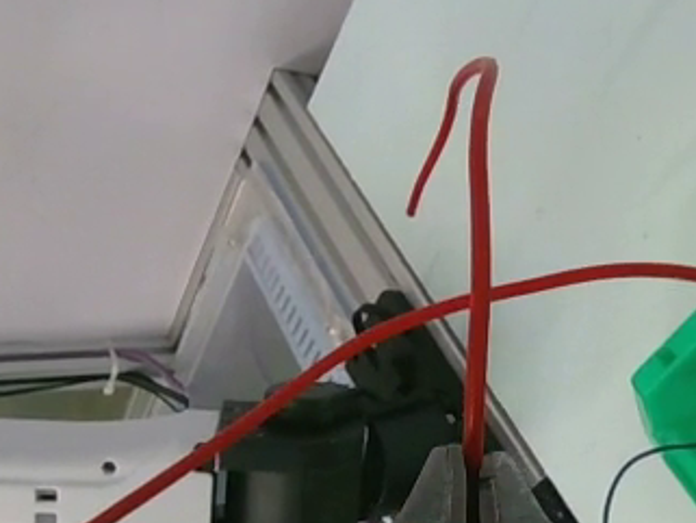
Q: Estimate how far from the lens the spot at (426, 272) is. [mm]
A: 497 mm
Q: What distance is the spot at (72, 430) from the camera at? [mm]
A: 386 mm
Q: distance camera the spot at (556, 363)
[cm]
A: 41.0 cm
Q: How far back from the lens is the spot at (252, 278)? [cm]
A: 67.5 cm
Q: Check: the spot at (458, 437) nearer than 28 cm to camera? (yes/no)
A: no
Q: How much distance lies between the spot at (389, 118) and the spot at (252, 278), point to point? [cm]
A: 20.0 cm
